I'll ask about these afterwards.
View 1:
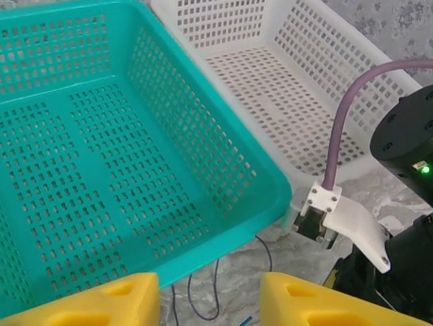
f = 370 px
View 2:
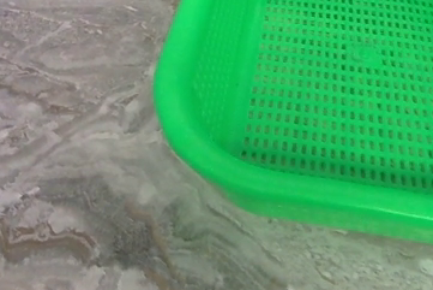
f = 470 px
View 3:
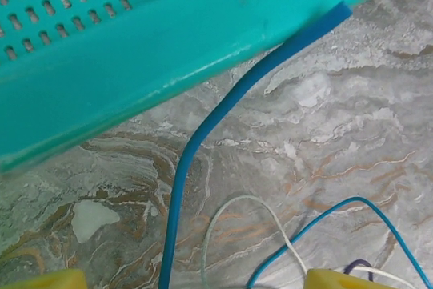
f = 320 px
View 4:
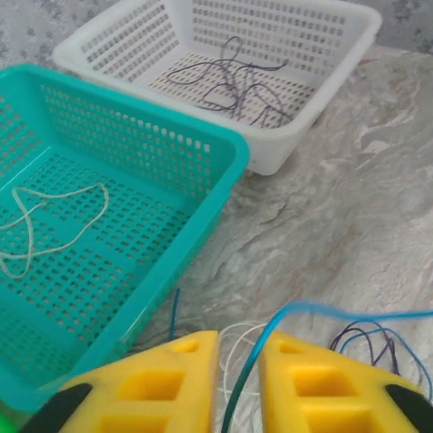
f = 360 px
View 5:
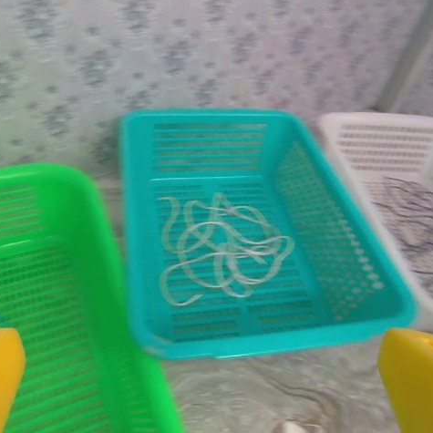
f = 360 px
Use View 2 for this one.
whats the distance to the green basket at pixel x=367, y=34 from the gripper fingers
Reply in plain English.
Estimated at 337 millimetres.
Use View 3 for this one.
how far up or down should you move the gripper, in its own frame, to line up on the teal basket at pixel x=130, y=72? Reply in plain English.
Should be 64 millimetres up.
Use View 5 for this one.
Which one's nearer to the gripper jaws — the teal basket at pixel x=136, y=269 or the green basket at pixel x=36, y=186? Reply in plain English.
Closer one's the teal basket.
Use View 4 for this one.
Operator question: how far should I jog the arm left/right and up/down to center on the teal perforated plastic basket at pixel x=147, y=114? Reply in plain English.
Go 91 millimetres to the left and 12 millimetres up.
